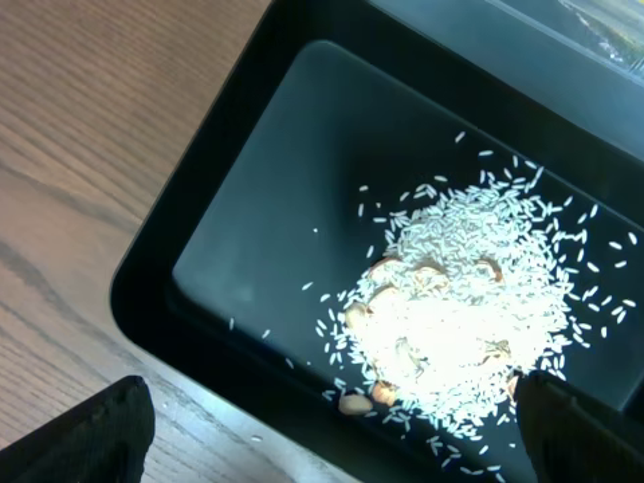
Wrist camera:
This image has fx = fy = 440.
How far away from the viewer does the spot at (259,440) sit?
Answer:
243 millimetres.
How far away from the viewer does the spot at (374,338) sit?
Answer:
229 millimetres.
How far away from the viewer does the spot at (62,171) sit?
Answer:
243 millimetres.
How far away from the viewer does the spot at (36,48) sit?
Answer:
241 millimetres.
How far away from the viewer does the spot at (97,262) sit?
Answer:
244 millimetres.
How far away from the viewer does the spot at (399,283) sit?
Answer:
227 millimetres.
